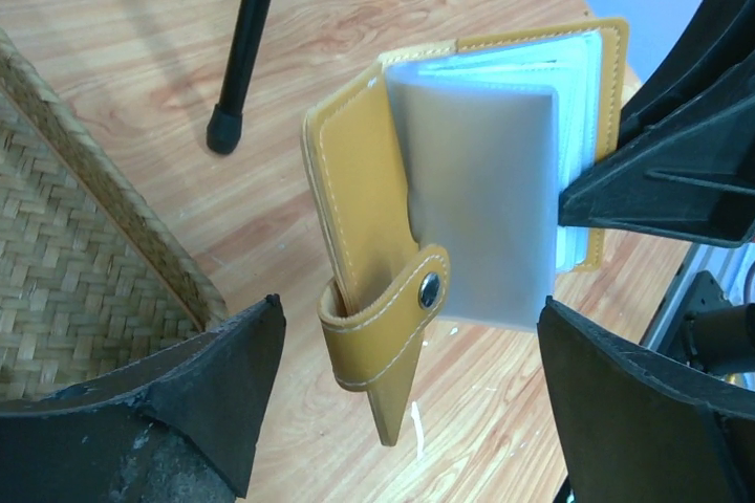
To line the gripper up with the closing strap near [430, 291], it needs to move 5mm to the right.
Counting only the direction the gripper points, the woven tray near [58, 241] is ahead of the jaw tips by 59mm.
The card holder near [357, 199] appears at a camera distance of 113mm.
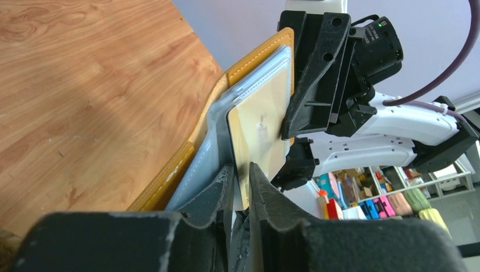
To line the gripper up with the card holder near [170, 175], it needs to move 29mm to the left.
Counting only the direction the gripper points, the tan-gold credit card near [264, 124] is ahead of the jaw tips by 19mm.
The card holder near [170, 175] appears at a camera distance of 101mm.
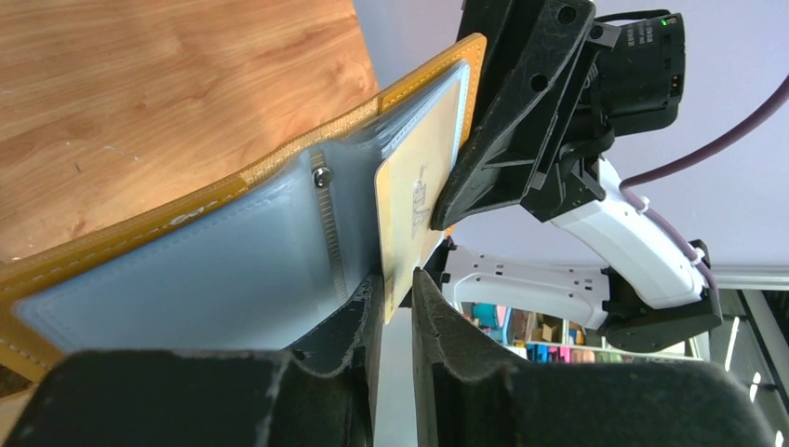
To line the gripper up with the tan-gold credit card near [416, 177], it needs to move 6mm to the right.
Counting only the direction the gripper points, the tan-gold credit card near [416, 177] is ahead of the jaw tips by 16mm.
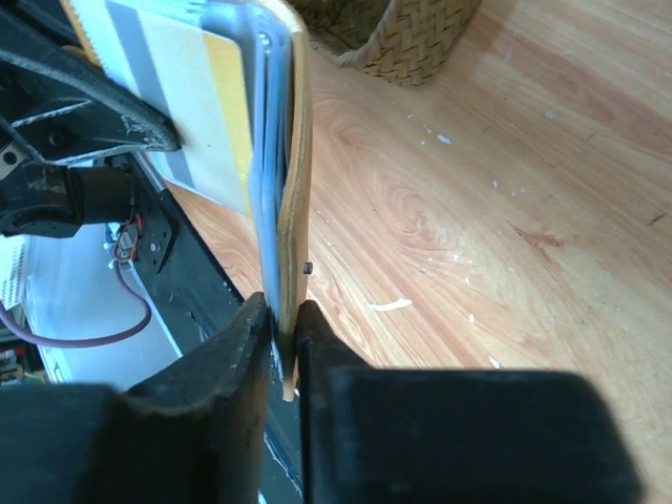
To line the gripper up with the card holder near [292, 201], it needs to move 4mm to the right.
